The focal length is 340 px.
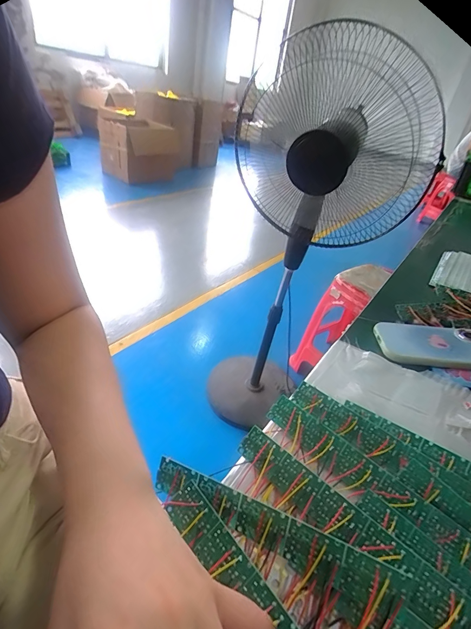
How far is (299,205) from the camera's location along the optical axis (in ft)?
2.536

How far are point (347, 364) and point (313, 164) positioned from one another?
0.514 m

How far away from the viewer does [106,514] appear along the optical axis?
18.9cm

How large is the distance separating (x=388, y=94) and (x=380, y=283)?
29.82 inches

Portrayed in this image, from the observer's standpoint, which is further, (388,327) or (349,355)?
(388,327)

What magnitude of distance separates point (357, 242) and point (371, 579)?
0.682 m

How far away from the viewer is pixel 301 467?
0.261 metres

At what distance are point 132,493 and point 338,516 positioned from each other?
0.142 meters

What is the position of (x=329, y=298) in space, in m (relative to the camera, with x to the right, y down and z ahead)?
(0.358, -0.061, 1.290)

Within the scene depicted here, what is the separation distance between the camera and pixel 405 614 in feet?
0.615

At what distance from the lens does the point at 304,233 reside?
0.825 m

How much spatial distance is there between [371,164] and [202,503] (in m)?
0.824

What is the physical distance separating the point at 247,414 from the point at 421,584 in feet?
3.441

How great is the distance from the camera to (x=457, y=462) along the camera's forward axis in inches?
10.85

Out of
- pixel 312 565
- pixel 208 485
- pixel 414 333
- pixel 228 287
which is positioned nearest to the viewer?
pixel 312 565

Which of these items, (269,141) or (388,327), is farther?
(269,141)

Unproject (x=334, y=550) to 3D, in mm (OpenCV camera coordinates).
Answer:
(58, 139, 201)

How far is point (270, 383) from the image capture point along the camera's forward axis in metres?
1.322

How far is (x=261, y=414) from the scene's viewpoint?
121.4cm

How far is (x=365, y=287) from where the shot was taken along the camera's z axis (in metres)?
1.195

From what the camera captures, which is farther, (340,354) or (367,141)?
(367,141)

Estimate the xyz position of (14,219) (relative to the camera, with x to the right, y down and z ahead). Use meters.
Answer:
(-0.163, -0.069, 0.250)

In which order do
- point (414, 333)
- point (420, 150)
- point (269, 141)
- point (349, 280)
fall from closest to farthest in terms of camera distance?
point (414, 333)
point (420, 150)
point (269, 141)
point (349, 280)
